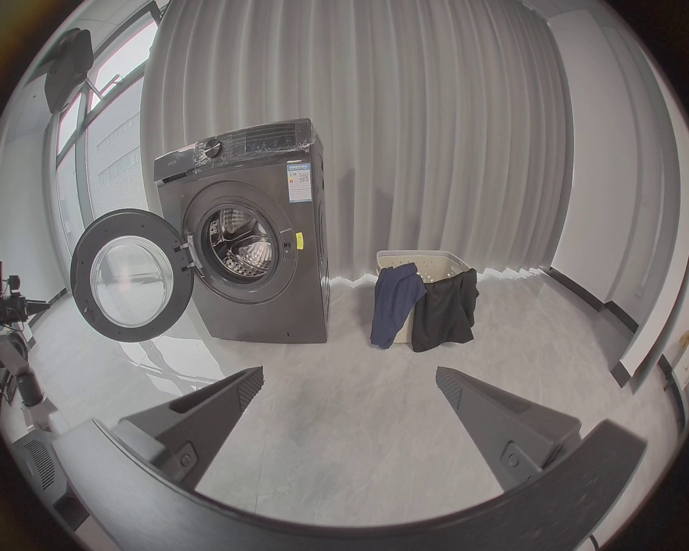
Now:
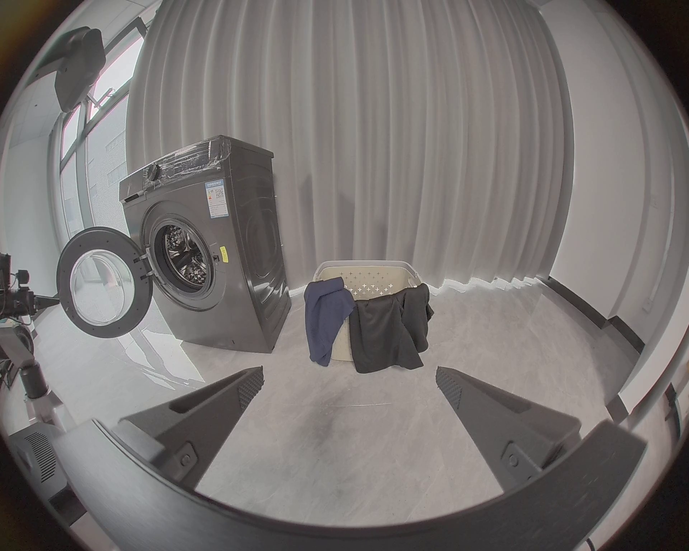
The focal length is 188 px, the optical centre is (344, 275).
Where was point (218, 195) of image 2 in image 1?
[302, 179]
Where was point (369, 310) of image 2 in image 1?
[435, 291]
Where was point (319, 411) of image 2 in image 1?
[392, 390]
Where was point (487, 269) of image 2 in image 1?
[500, 260]
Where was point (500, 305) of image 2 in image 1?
[513, 291]
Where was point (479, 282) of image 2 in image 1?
[492, 272]
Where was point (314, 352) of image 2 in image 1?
[383, 335]
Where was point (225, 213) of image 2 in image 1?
[308, 198]
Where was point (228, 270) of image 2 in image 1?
[301, 257]
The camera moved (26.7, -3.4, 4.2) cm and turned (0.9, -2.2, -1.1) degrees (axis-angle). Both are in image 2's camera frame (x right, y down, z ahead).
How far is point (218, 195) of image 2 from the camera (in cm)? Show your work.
Same point in image 1: (302, 179)
Lens distortion: too large to triangulate
Depth by eye ≈ 45.0 cm
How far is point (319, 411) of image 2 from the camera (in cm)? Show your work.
Same point in image 1: (392, 390)
Lens distortion: too large to triangulate
Depth by eye ≈ 53.8 cm
